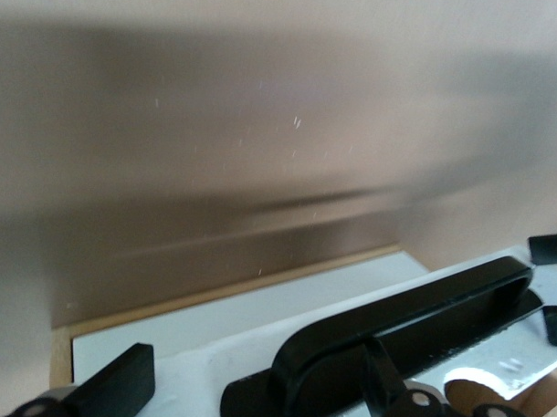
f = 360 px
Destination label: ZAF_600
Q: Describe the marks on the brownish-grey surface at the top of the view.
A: Small pale flecks and scratches
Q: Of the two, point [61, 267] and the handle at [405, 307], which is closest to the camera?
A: The handle at [405, 307].
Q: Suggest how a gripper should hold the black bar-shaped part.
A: Close the fingers around the middle of its raised bar, keeping clear of the white surface beneath.
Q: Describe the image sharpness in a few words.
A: Somewhat soft and grainy
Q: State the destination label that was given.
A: The destination label is ZAF_600.
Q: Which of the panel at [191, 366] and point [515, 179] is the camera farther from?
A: Point [515, 179].
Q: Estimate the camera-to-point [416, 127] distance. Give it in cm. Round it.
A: ~33 cm.
